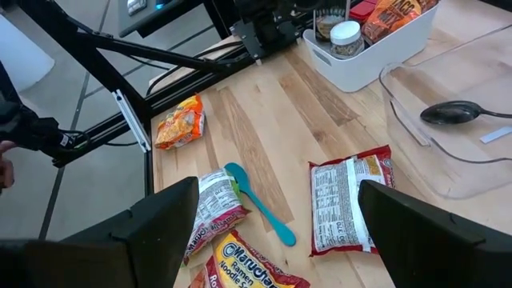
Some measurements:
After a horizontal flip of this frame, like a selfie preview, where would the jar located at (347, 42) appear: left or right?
left

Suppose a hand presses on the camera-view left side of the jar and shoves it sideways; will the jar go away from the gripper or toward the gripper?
away from the gripper

